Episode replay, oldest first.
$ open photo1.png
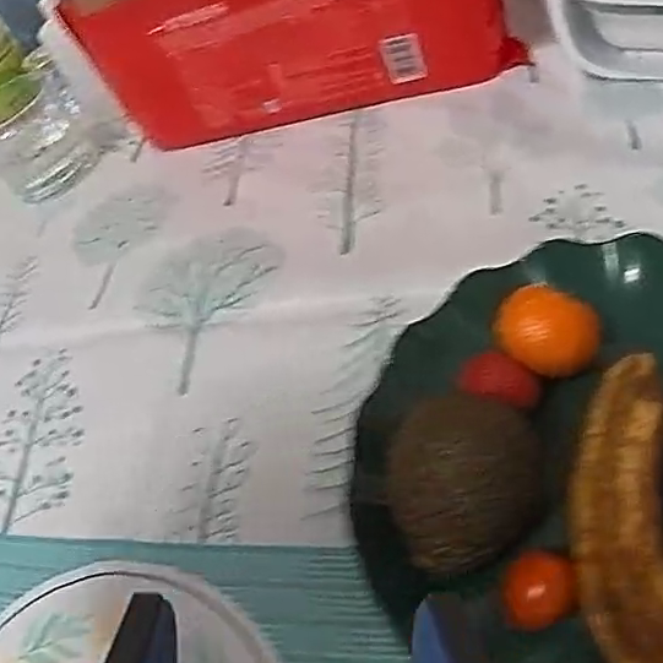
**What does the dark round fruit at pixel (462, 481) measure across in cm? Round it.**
6 cm

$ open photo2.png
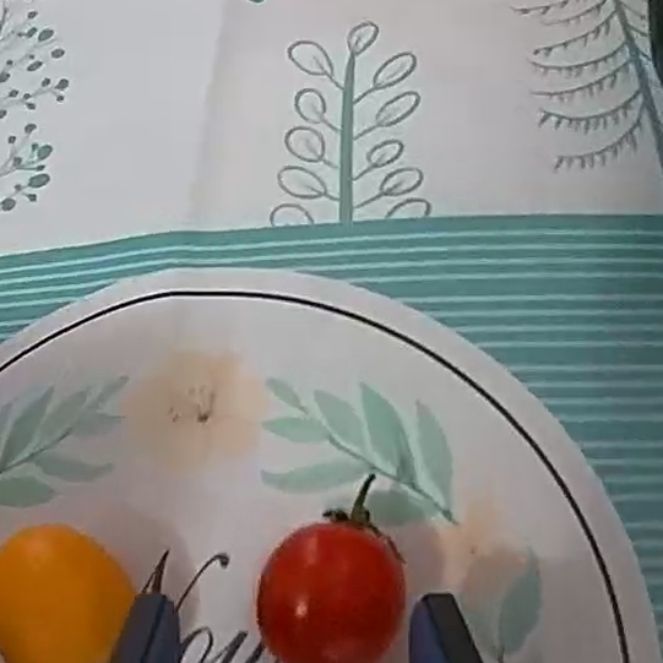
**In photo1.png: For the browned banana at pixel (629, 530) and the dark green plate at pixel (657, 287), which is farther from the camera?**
The dark green plate

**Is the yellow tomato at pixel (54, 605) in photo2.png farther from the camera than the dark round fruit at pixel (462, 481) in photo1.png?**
No

